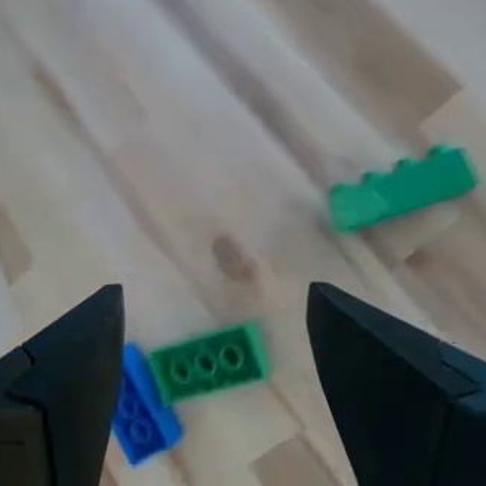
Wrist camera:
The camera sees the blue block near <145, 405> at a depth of 289 millimeters.
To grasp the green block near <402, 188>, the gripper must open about 23 millimeters.
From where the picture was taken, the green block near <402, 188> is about 226 millimeters away.
